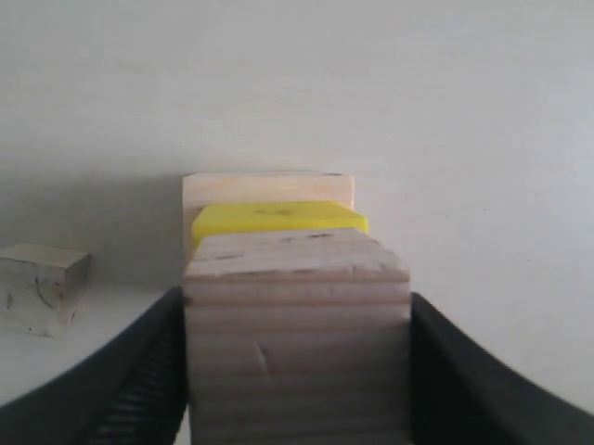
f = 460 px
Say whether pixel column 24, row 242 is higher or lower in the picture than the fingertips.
higher
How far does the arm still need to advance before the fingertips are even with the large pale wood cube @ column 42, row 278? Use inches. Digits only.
4
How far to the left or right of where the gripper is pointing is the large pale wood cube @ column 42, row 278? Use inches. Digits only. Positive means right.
-5
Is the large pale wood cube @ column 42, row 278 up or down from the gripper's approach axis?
down
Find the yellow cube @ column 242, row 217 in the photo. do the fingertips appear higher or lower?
lower
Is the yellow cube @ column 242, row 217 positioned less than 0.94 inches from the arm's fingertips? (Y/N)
N
